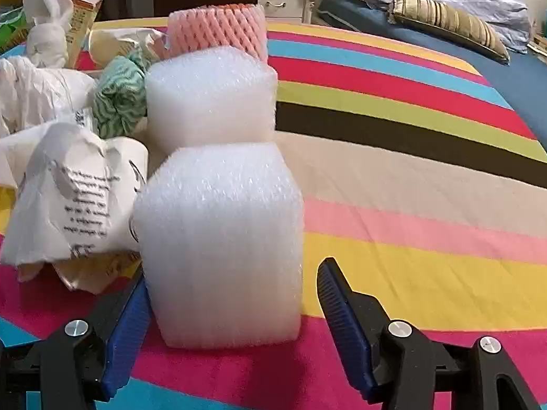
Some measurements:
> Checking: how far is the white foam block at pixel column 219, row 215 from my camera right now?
About 94 mm
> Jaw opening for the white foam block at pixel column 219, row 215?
About 51 mm
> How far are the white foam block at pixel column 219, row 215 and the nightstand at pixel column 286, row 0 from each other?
About 1704 mm
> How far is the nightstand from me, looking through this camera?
About 1464 mm
